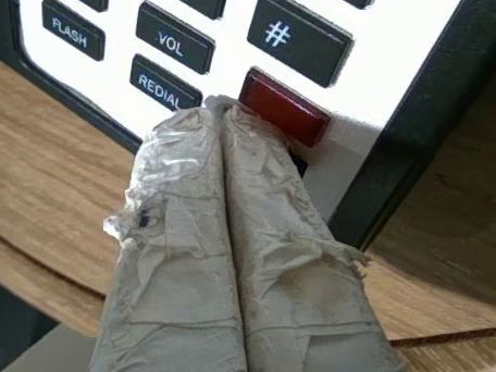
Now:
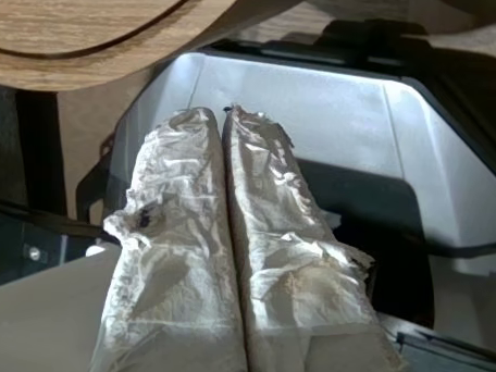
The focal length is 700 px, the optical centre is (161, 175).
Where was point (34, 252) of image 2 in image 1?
hidden
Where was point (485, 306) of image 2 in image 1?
out of view
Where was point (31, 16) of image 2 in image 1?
[24, 220]
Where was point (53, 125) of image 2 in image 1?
out of view
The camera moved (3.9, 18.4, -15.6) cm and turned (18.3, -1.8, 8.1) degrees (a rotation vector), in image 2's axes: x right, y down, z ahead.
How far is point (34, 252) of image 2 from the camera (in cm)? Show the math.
Match in image 1: hidden, so can't triangulate
Depth ≈ 66.2 cm
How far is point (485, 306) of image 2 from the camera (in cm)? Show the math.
Match in image 1: out of view, so can't triangulate
Depth ≈ 64.6 cm
